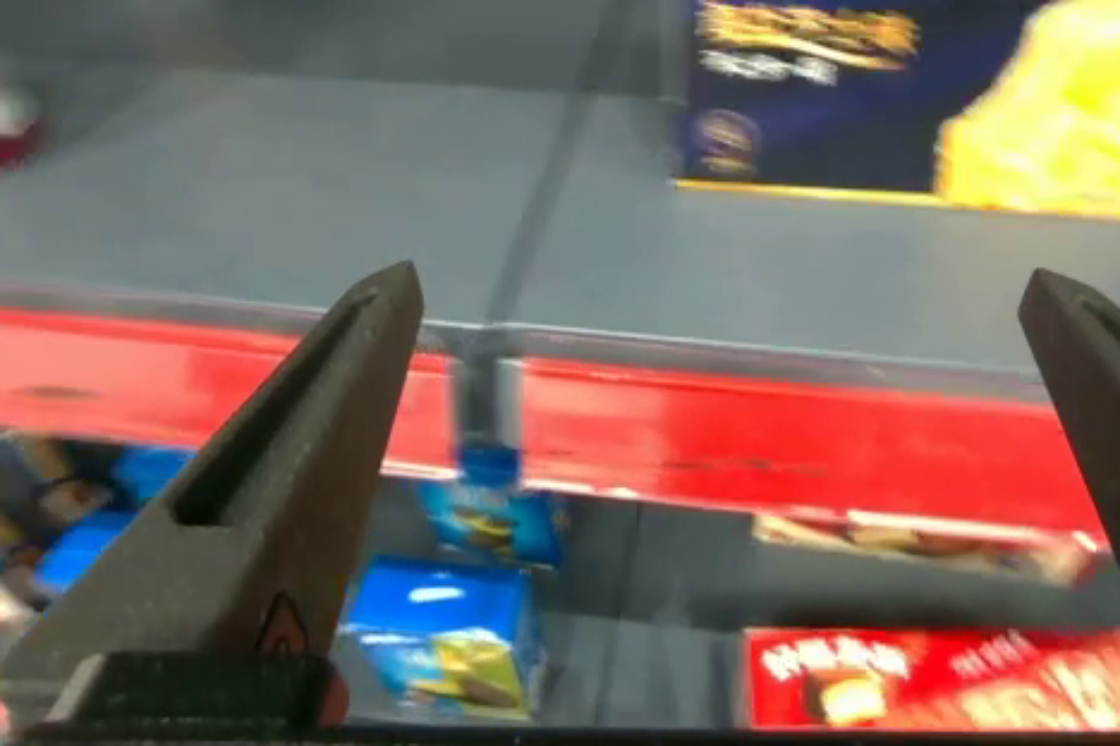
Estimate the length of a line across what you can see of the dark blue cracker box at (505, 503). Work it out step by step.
True size ≈ 10.8 cm
Endpoints: (418, 492), (565, 512)
Size in pixels = √((565 − 418)² + (512 − 492)²) = 148 px
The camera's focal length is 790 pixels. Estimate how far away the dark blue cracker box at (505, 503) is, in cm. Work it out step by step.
Distance = focal length × true size / size in pixels = 790 × 10.8 / 148 = 57.6 cm
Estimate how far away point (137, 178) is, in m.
0.278
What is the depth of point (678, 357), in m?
0.222
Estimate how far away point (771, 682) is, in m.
0.458
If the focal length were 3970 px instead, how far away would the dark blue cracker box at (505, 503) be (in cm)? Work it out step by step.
Distance = focal length × true size / size in pixels = 3970 × 10.8 / 148 = 289.7 cm
